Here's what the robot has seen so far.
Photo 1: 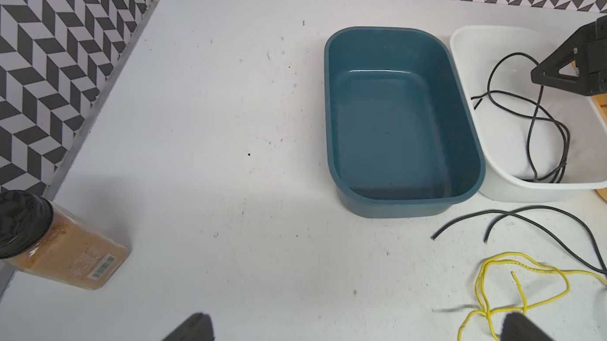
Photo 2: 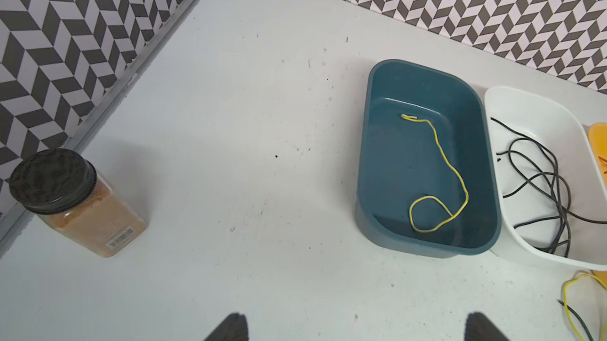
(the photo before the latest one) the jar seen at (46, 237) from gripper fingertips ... 256 mm.
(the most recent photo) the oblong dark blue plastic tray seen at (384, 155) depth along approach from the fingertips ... 314 mm.
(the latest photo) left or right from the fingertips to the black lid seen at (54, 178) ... Left.
